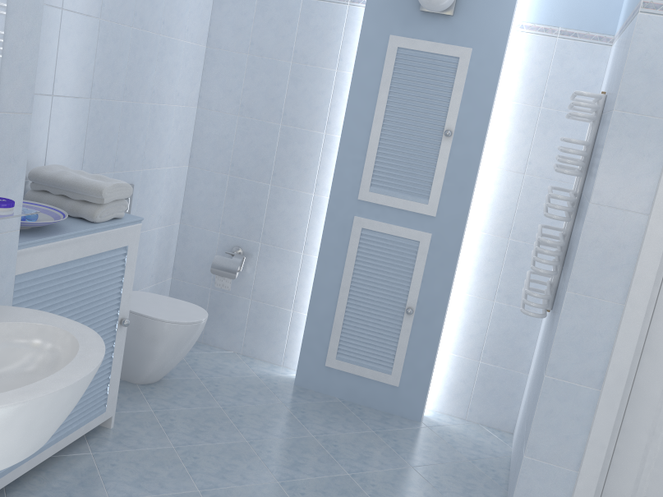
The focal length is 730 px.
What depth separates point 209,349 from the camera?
4188mm

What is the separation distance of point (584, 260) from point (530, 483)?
0.89 metres

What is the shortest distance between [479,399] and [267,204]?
1.55 meters

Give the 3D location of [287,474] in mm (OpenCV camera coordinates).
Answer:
(-182, 928, 3005)

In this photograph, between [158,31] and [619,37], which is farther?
[158,31]

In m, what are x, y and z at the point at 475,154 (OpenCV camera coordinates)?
(0.69, -0.45, 3.48)

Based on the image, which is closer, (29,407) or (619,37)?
(29,407)

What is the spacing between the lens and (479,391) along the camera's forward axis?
3847mm

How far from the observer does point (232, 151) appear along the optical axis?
4032mm

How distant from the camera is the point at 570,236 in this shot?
10.2 feet

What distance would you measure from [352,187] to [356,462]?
4.35ft

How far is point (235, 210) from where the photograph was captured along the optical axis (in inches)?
161

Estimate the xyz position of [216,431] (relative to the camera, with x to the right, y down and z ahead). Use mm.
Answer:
(-511, 814, 3246)

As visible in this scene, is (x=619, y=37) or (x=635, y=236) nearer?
(x=635, y=236)

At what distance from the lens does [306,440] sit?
3.32 metres

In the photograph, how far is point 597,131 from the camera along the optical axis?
303cm

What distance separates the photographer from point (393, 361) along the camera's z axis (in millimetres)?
3737

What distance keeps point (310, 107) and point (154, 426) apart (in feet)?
5.91

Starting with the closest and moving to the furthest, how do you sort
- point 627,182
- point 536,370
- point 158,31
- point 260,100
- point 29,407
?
point 29,407 < point 627,182 < point 536,370 < point 158,31 < point 260,100

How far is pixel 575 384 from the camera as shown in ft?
8.93

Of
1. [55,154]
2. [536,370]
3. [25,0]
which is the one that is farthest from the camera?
[536,370]

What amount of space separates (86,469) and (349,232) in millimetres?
1665

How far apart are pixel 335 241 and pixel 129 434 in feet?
4.48
